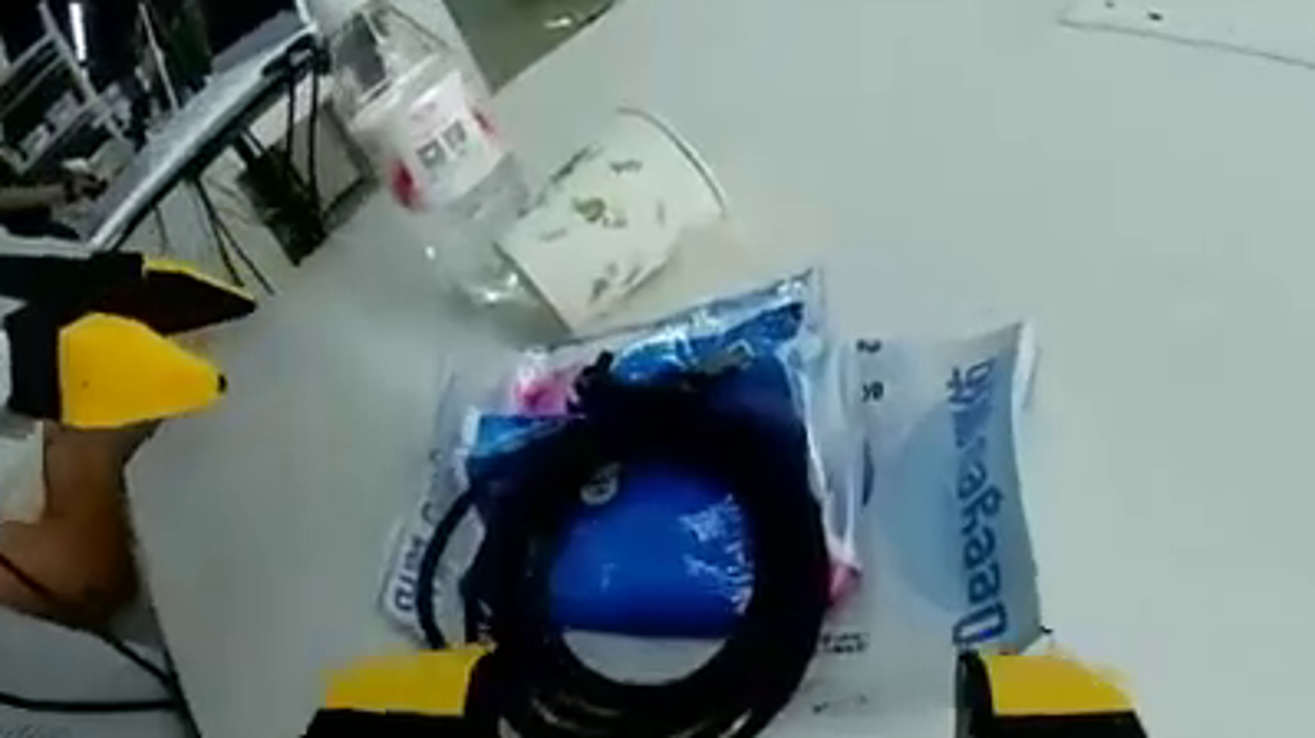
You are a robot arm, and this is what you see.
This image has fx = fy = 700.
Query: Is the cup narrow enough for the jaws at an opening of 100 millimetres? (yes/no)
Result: yes
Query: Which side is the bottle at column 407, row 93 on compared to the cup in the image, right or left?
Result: left
